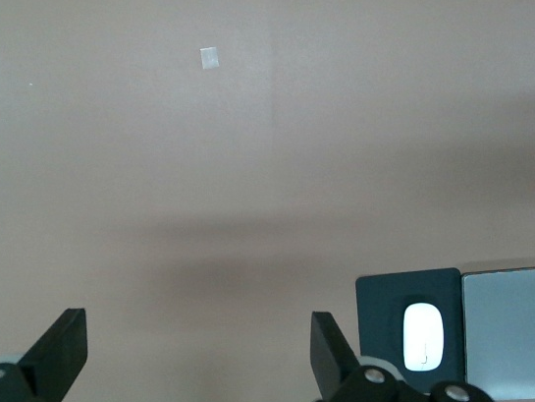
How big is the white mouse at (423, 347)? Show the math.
Real span ~ 11.0 cm
Edge pixels: (423, 303), (423, 371)
Apparent span = 371 - 303 = 68 px
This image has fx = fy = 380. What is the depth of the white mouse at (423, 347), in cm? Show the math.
Depth = focal length * real span / apparent span = 380 * 11.0 / 68 = 61.5 cm
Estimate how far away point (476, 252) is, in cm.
58.1
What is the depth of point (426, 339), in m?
0.58
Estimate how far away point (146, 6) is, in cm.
55.9
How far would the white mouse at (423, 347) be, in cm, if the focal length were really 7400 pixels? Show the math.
Depth = focal length * real span / apparent span = 7400 * 11.0 / 68 = 1197.1 cm
